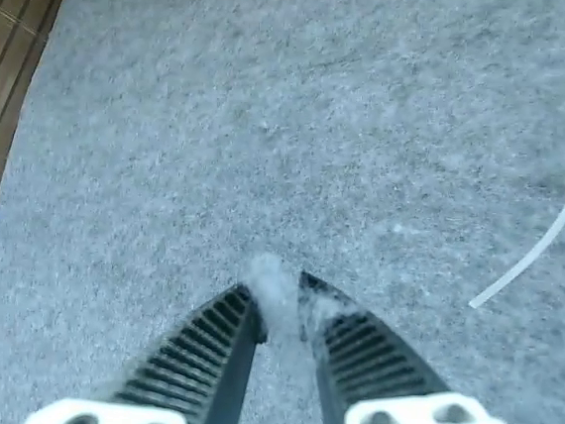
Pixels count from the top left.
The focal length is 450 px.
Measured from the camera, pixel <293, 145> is 252mm away.
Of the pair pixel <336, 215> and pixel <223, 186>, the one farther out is pixel <223, 186>.
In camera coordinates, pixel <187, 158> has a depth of 298mm.
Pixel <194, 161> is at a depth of 293mm.
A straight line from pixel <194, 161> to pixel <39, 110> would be 234mm long.
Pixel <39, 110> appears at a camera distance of 432mm.
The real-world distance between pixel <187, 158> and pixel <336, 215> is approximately 121mm.
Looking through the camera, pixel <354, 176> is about 226mm away.
